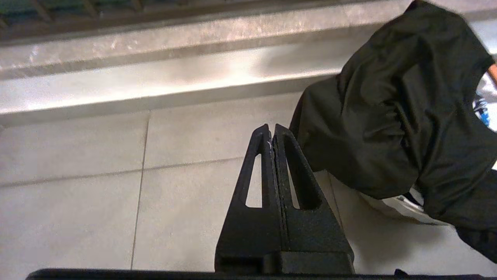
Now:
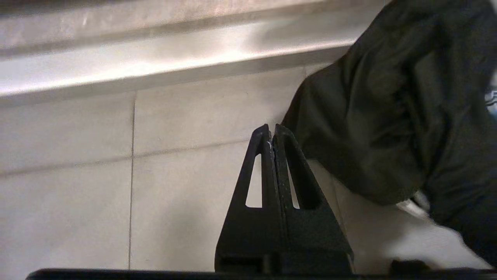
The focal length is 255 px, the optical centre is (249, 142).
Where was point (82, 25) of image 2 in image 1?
[111, 48]
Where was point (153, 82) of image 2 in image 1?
[167, 102]
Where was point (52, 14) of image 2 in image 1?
[86, 39]
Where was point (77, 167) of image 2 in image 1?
[89, 178]
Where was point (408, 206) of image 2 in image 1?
[404, 200]
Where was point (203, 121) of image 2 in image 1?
[211, 138]
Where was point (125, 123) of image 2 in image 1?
[139, 138]
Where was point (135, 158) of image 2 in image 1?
[145, 172]
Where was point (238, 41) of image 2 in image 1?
[246, 66]
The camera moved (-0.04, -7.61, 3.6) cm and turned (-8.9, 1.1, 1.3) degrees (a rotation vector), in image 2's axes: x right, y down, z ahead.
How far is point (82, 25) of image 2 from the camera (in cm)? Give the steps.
Same point in image 1: (111, 48)
Lens distortion: small
Without the rotation = (111, 48) rotated by (8.9, -1.1, -1.3) degrees = (91, 2)
Parallax in y = 2 − 25 = -23 px
Pixels from centre = 2 − 142 = -140 px
Depth = (focal length × move down − pixels from centre × move ahead) / parallax = (255 × (-7.61) − (-140) × 3.6) / (-23) = (-1940.55 − (-504)) / (-23) = -1436.55 / (-23) = 62.5 cm
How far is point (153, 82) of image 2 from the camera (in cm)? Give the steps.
Same point in image 1: (167, 102)
Lens distortion: small
Without the rotation = (167, 102) rotated by (8.9, -1.1, -1.3) degrees = (157, 62)
Parallax in y = 62 − 82 = -20 px
Pixels from centre = 62 − 142 = -80 px
Depth = (focal length × move down − pixels from centre × move ahead) / parallax = (255 × (-7.61) − (-80) × 3.6) / (-20) = (-1940.55 − (-288)) / (-20) = -1652.55 / (-20) = 82.6 cm
